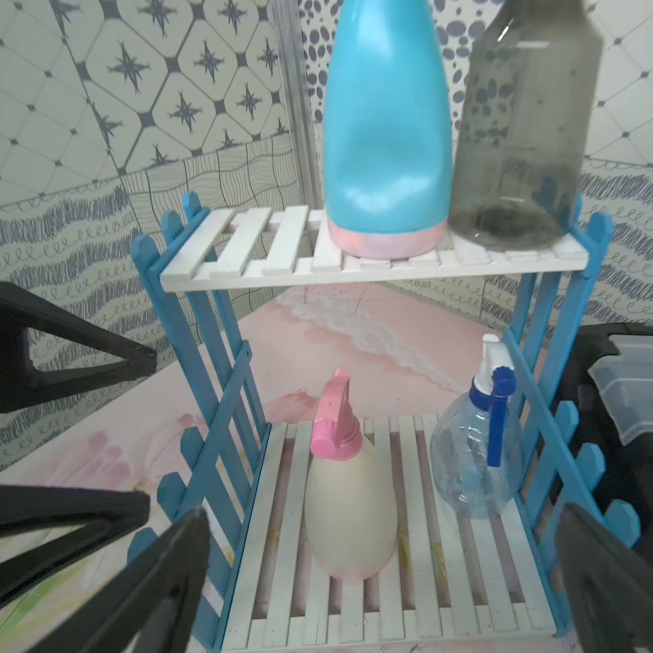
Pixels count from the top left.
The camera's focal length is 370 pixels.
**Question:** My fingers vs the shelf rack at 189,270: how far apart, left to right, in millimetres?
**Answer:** left: 120 millimetres

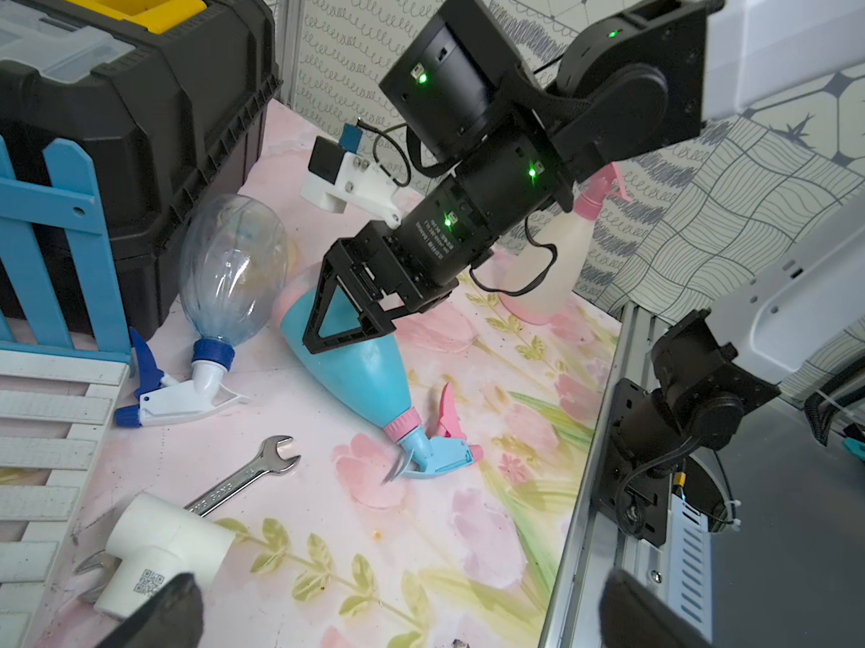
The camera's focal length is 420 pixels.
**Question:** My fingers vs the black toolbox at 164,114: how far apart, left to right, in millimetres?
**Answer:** left: 161 millimetres

